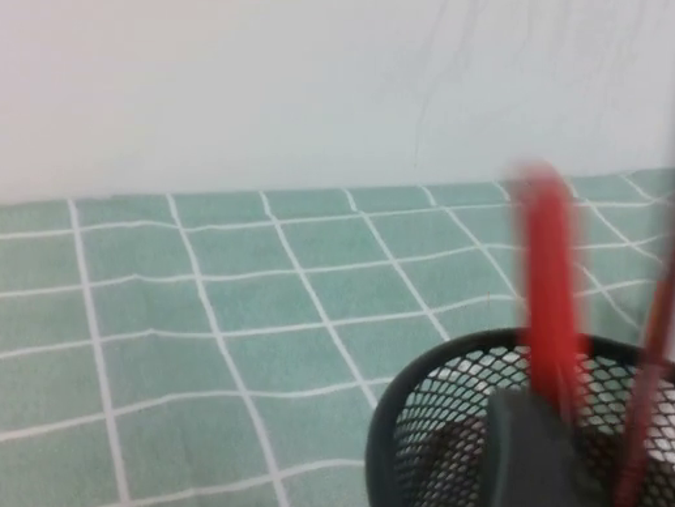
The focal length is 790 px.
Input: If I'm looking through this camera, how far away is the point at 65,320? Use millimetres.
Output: ~390 mm
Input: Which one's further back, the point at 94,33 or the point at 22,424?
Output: the point at 94,33
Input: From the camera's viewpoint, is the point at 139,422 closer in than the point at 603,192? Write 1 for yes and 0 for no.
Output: 1
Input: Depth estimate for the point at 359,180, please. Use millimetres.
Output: ~537 mm
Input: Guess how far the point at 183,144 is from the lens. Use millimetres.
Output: ~485 mm
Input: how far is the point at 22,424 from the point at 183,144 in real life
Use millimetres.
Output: ~211 mm
